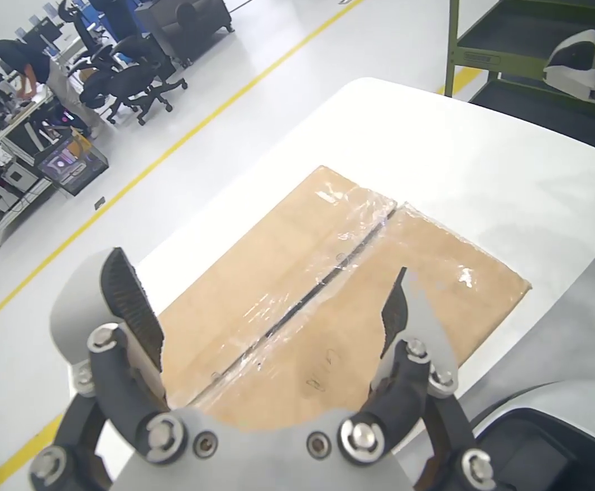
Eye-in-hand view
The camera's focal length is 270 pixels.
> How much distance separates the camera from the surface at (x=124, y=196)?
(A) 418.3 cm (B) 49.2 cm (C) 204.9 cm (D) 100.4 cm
(C)
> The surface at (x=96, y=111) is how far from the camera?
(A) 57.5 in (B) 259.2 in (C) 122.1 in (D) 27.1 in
(C)
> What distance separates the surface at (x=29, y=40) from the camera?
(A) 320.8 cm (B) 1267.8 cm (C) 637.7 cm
(A)
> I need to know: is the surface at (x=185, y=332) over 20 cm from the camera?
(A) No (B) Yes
(B)
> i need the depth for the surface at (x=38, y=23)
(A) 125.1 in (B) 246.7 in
(A)
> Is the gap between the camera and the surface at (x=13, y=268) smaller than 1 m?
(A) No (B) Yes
(A)
